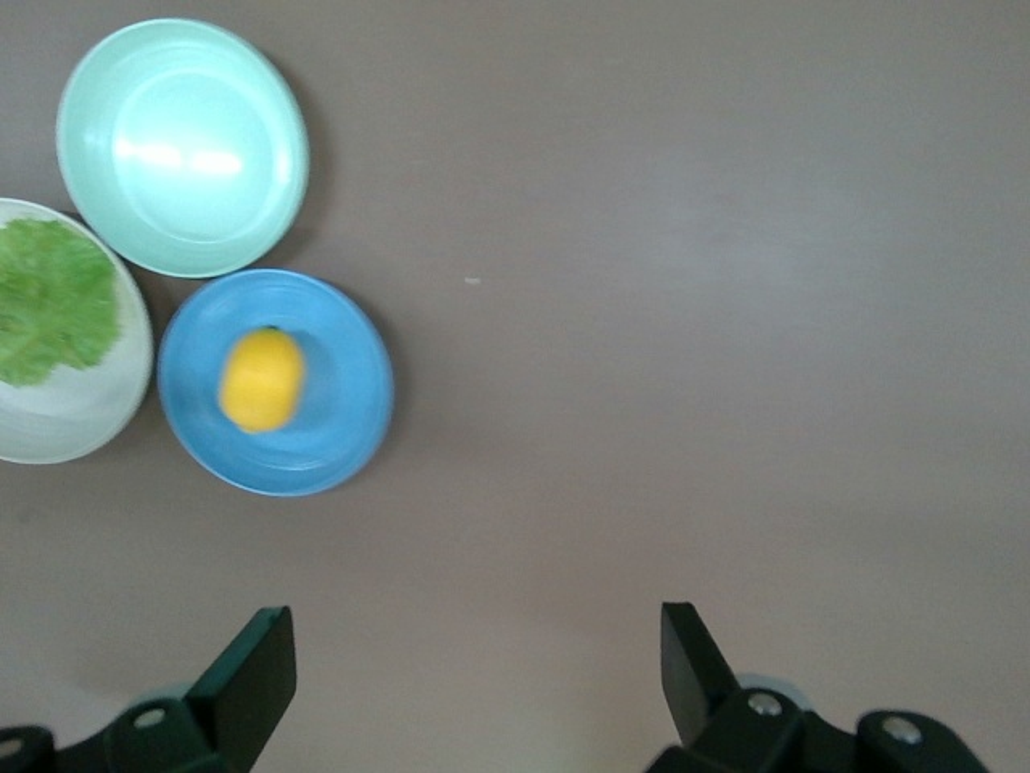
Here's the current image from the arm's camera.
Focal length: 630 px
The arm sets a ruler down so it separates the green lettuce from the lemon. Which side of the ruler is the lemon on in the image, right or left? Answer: right
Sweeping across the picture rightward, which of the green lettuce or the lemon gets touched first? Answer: the green lettuce
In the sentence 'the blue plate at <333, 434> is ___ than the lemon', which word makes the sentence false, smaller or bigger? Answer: smaller
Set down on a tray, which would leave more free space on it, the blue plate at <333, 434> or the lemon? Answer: the lemon
